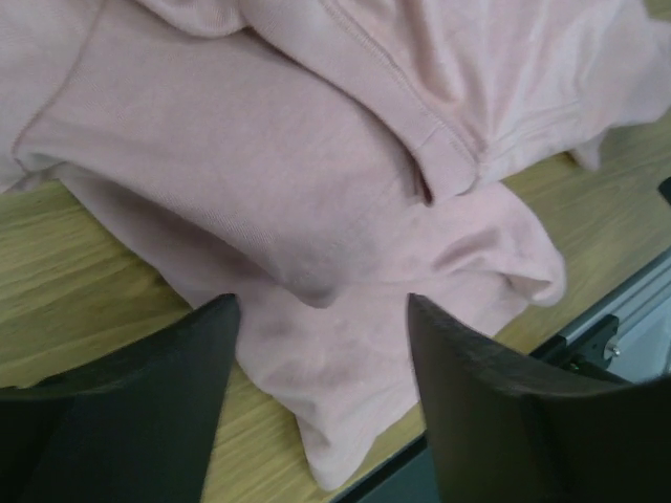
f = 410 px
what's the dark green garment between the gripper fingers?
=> It's pale pink, not dark green.
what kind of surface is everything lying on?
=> It's a brownish surface with a wood-grain look.
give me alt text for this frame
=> A crumpled pale pink cloth lies on a wooden surface below two dark gripper fingers.
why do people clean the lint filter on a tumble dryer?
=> Built-up lint blocks airflow, which slows drying and can be a fire risk.
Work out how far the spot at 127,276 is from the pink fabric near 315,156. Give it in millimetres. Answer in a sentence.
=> A string stretched from the spot at 127,276 to the pink fabric near 315,156 would measure 82 mm.
